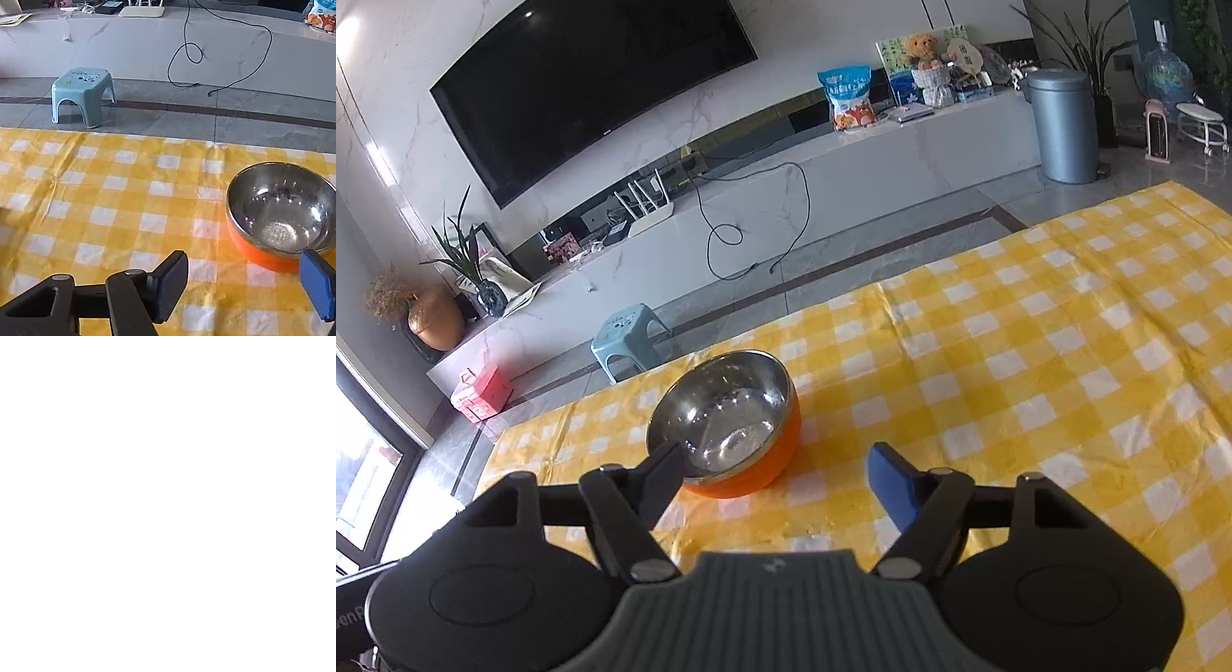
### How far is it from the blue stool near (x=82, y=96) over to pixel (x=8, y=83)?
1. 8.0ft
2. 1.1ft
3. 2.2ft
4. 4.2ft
3

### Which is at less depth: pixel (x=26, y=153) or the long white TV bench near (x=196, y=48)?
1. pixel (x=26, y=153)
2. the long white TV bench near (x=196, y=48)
1

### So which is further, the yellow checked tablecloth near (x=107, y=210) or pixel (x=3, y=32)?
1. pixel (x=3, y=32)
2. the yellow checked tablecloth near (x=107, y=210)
1

